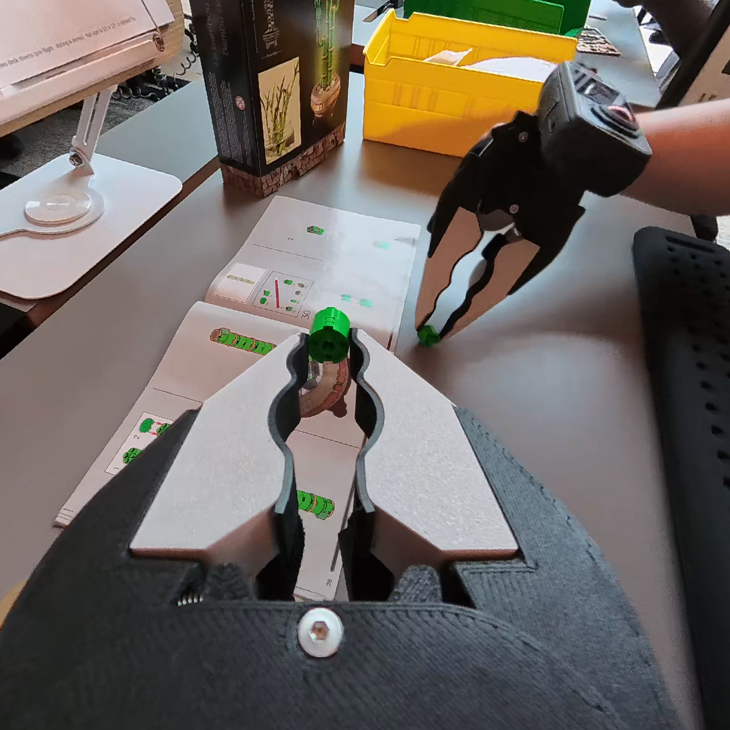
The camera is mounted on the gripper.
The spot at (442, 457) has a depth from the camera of 8cm.
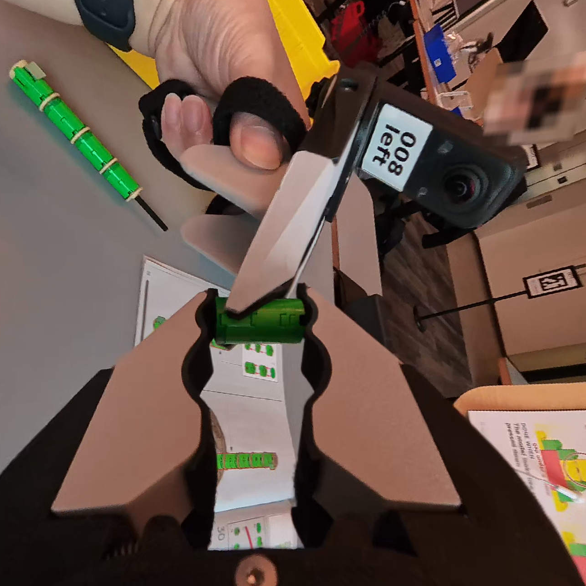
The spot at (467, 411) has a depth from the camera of 39cm.
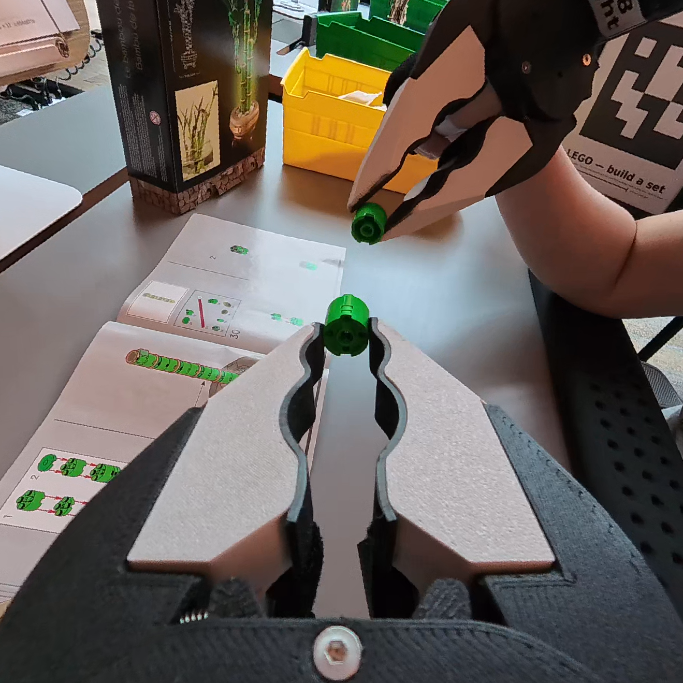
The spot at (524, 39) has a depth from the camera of 21cm.
